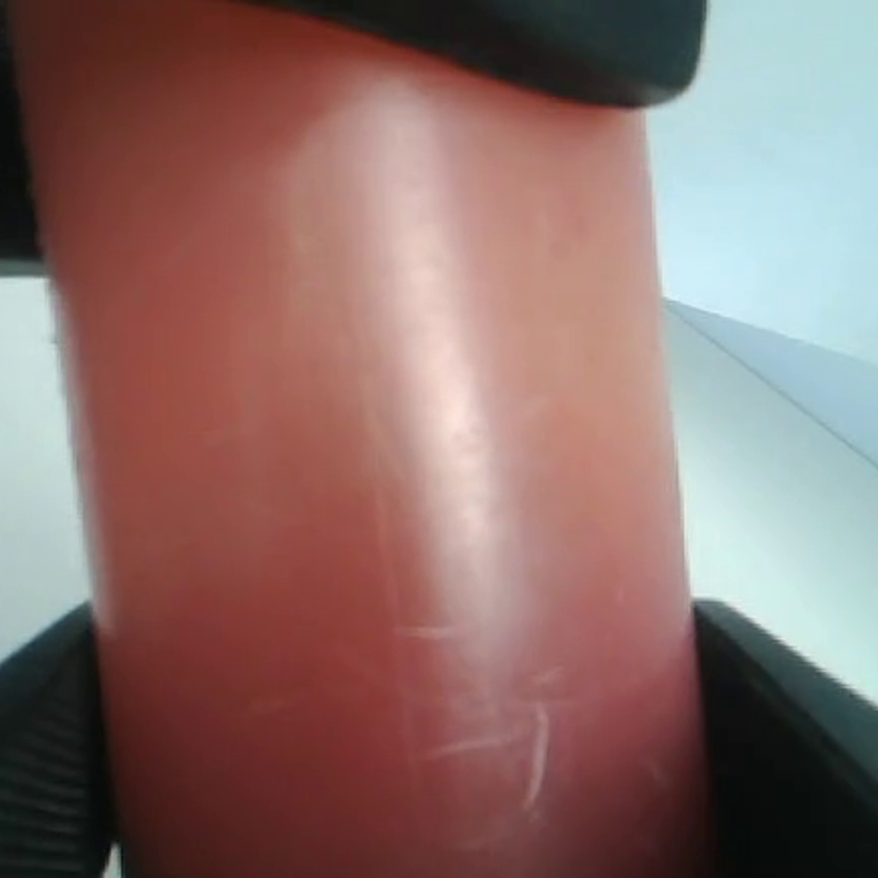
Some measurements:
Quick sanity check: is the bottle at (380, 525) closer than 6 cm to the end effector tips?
yep
